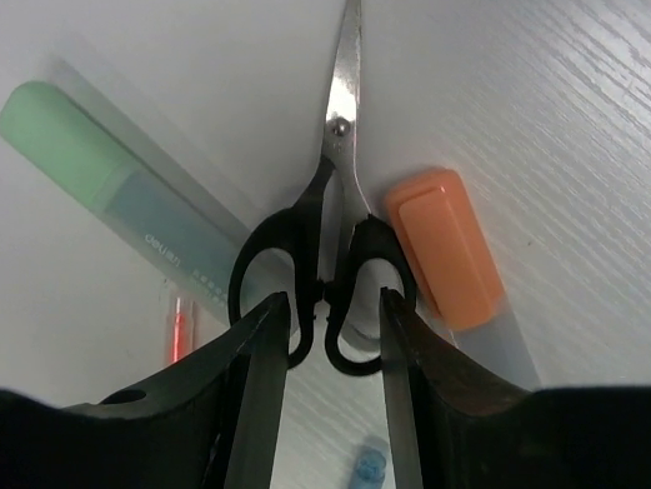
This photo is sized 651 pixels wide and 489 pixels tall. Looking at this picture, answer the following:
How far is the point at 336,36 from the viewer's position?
5.60 inches

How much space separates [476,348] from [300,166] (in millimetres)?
79

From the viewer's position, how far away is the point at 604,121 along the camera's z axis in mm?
131

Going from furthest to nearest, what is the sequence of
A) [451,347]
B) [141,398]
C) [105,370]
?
[105,370], [451,347], [141,398]

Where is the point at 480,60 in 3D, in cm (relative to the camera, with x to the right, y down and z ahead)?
(4.3, -5.1, 13.4)

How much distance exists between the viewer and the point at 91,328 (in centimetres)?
19.0

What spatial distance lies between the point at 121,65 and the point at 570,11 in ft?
0.442

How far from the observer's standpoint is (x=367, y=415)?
0.566 feet

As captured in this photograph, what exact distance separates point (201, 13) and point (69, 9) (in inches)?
1.80

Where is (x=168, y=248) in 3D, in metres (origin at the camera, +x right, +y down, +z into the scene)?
(-0.051, 0.001, 0.165)

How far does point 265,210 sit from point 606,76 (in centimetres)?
10.6

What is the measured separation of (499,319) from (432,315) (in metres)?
0.021

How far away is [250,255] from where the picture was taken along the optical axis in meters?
0.152

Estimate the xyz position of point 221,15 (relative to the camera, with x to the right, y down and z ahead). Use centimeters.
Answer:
(-3.1, -6.9, 14.8)

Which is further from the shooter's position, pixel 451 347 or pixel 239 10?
pixel 239 10

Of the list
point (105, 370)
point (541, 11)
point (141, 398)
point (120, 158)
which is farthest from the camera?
point (105, 370)

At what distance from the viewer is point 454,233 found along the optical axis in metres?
0.135

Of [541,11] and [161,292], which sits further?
[161,292]

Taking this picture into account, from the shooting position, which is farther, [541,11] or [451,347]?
[541,11]

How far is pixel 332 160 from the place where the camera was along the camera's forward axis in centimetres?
14.7

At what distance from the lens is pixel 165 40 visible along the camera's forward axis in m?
0.154

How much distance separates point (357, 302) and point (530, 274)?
0.054 meters

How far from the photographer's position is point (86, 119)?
6.42 inches
